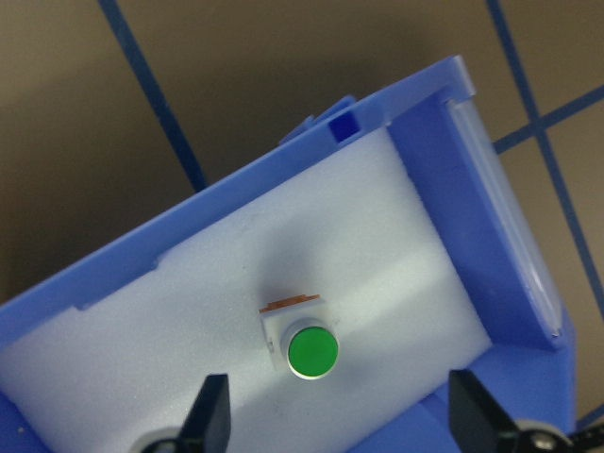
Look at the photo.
the surface at column 178, row 163 distance to camera = 0.283 m
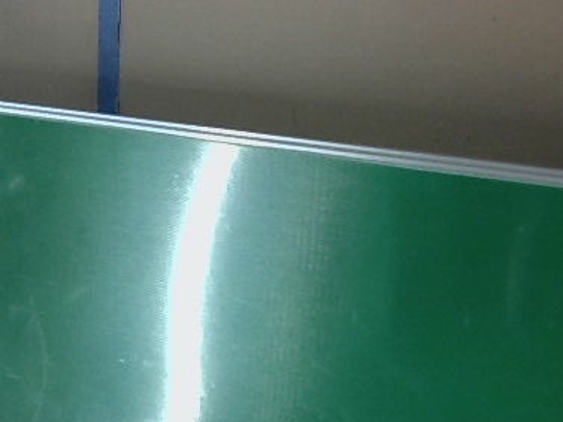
the surface at column 475, row 407 distance to camera = 0.203 m
